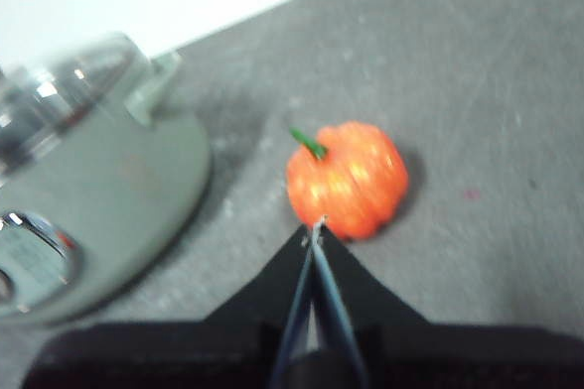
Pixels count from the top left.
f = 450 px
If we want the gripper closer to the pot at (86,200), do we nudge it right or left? left
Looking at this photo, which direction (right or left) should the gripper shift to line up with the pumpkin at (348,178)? right
